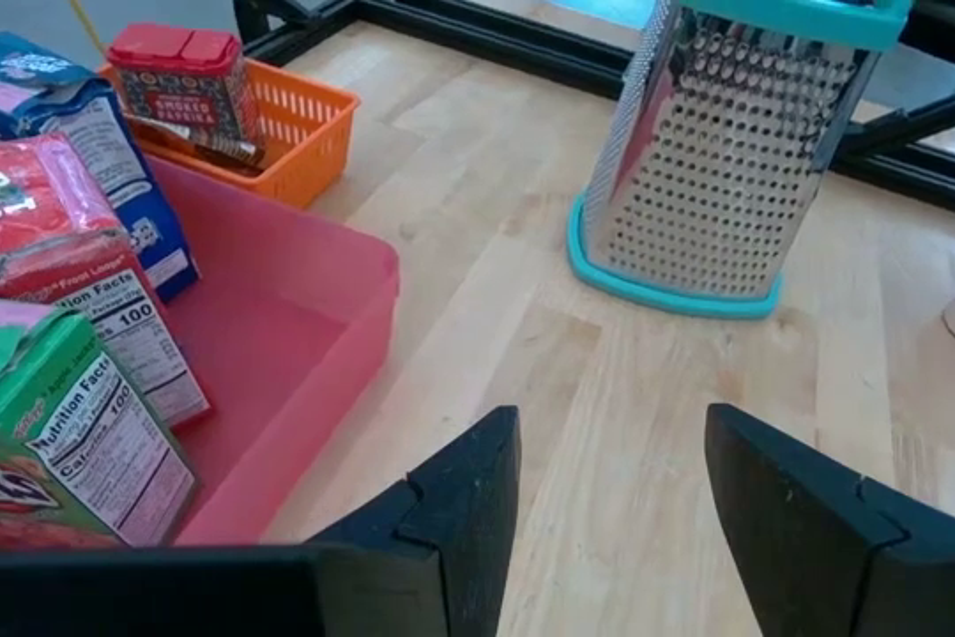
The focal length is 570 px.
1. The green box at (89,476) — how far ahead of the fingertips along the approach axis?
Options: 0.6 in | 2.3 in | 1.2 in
2.3 in
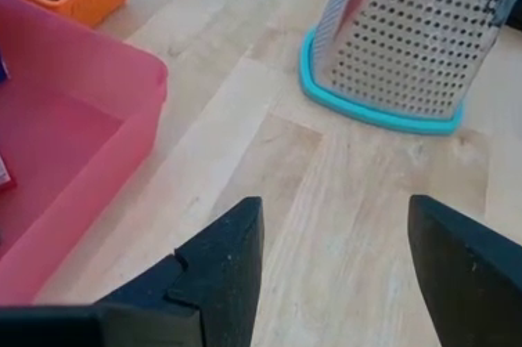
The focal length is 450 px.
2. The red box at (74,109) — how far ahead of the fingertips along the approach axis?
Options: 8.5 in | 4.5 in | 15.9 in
8.5 in
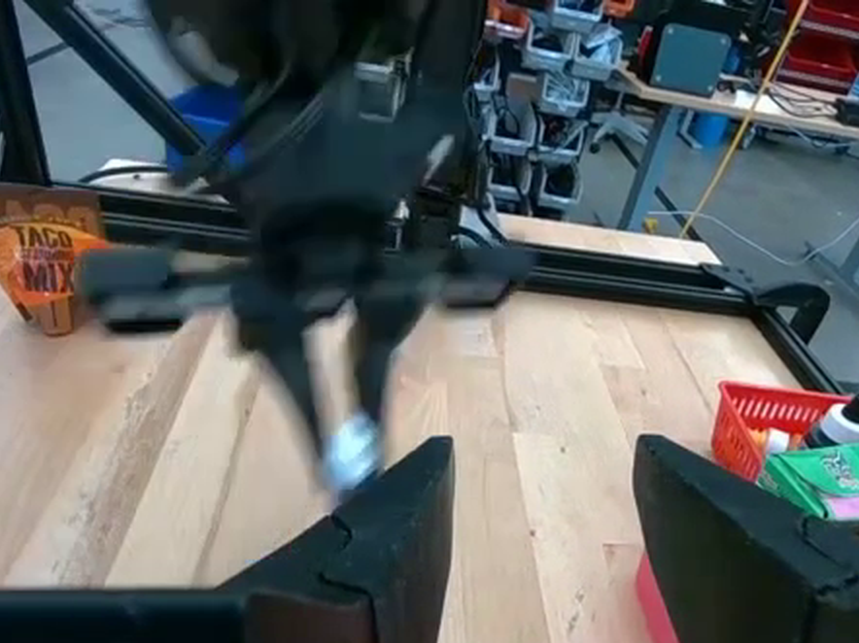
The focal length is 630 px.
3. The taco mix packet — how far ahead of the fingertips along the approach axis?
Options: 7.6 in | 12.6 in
12.6 in
